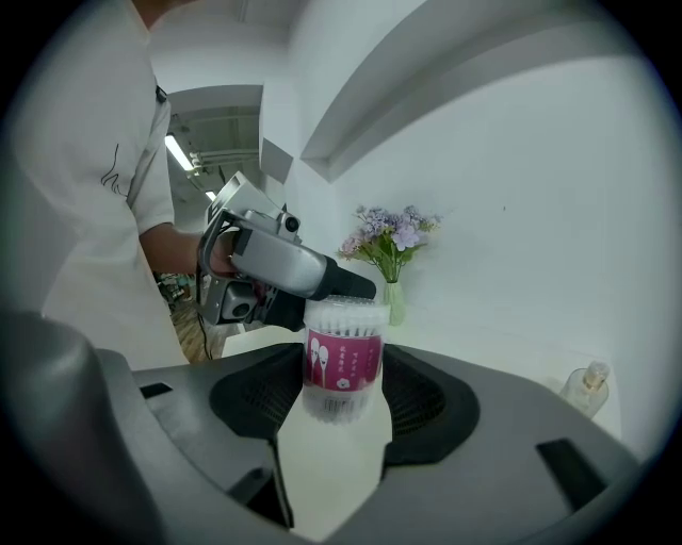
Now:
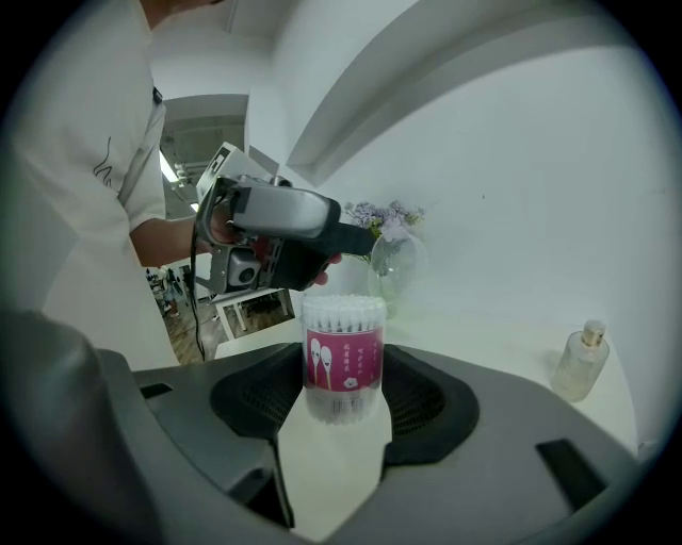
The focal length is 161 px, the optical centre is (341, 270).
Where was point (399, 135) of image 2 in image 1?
[417, 135]
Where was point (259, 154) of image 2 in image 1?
[273, 147]
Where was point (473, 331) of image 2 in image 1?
[478, 347]
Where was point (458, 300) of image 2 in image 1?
[467, 312]
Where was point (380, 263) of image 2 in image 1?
[390, 270]
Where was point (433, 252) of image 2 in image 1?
[445, 261]
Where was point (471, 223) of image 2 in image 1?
[488, 234]
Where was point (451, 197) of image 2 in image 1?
[468, 205]
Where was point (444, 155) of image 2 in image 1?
[464, 160]
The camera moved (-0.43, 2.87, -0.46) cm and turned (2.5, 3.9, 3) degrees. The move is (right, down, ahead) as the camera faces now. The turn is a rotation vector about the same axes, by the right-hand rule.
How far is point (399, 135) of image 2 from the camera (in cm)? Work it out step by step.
Same point in image 1: (417, 135)
Lens distortion: too large to triangulate
Estimated depth ≈ 38.7 cm
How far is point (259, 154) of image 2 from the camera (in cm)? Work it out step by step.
Same point in image 1: (273, 147)
Lens distortion: too large to triangulate
Estimated depth ≈ 72.7 cm
